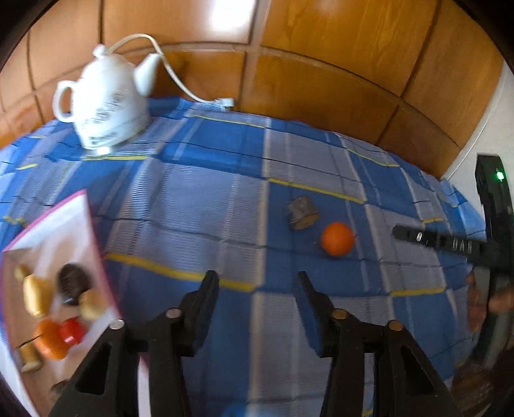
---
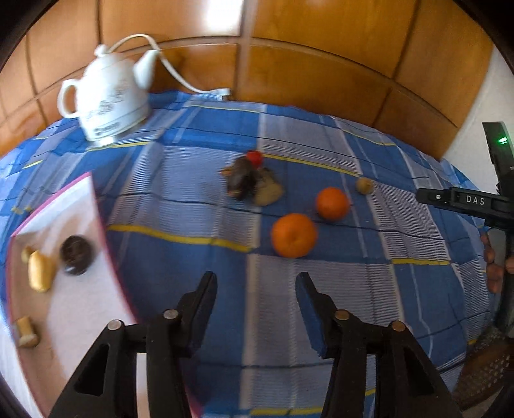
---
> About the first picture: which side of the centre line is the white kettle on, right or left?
Left
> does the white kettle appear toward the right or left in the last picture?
Left
